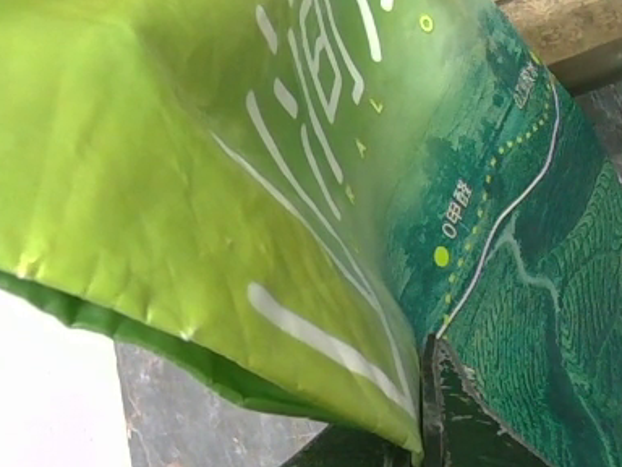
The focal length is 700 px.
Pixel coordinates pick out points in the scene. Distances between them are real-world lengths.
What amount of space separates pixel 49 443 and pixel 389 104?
51.3 centimetres

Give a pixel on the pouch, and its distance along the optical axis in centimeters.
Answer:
[138,88], 8.0 centimeters

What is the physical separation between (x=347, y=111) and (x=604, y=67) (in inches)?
5.37

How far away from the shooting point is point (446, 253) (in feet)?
0.512

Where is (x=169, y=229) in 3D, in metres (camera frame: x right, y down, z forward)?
(-0.014, 0.000, 0.076)

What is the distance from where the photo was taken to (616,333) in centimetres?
18.8

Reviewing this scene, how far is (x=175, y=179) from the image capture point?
80 mm

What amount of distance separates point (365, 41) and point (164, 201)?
0.083 meters

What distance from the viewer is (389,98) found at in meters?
0.152

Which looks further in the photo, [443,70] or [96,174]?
[443,70]

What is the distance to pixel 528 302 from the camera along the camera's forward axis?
171 mm

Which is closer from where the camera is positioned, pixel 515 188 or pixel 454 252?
pixel 454 252

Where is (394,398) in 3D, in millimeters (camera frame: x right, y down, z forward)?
(12, 23, 96)

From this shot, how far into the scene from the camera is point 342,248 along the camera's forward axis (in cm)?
11.2

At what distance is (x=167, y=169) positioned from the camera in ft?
0.260

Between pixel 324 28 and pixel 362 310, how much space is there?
5.7 centimetres

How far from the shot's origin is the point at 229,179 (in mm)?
87

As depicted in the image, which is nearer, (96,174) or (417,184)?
(96,174)
